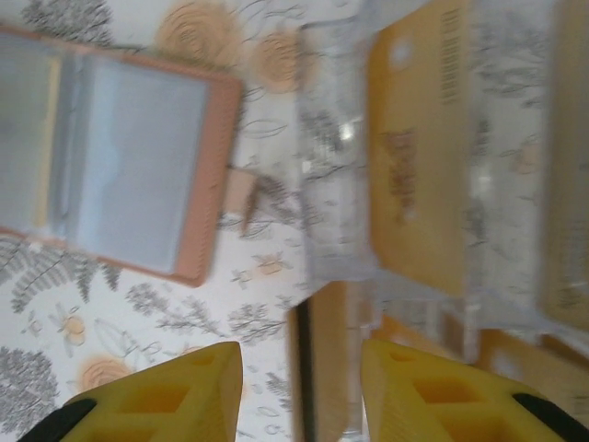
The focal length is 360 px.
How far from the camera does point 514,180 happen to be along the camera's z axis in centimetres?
16.2

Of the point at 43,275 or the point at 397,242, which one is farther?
the point at 43,275

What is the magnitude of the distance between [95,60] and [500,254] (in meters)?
0.218

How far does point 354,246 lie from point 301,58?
92 millimetres

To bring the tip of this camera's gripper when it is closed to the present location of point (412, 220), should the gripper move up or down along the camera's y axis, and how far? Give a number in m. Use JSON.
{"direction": "up", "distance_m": 0.036}

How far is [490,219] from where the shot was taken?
0.167 meters

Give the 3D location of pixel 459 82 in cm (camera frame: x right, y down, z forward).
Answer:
(4.4, -3.7, 9.6)

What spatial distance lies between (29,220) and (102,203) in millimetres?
46

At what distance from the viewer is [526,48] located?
15.3 centimetres

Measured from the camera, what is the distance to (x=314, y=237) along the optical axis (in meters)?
0.178

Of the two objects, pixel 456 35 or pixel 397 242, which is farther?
pixel 397 242

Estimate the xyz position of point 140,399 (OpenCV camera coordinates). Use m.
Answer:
(-0.030, 0.034, 0.068)

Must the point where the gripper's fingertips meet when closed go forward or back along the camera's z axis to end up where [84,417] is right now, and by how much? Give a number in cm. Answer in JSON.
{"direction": "back", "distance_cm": 3.5}

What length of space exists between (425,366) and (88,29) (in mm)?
204

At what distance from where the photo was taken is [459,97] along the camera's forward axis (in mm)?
97

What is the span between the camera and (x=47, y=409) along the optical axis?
0.215m

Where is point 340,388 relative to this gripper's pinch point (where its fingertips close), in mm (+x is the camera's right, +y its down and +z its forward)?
(21, 48, 85)

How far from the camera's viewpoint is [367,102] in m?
0.134

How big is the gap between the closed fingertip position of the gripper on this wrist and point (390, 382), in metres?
0.031

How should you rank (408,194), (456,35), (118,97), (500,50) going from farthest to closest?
(118,97) > (500,50) > (408,194) > (456,35)

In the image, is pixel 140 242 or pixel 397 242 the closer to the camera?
pixel 397 242

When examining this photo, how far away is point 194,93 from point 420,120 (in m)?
0.111

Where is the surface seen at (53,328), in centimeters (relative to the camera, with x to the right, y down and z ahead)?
(-14.0, 6.2, 20.5)

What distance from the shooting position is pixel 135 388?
68 mm

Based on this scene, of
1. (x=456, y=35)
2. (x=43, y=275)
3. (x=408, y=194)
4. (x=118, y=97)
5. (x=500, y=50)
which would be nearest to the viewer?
(x=456, y=35)

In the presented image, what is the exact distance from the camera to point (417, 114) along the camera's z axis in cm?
11.1

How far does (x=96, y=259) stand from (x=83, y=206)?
29 mm
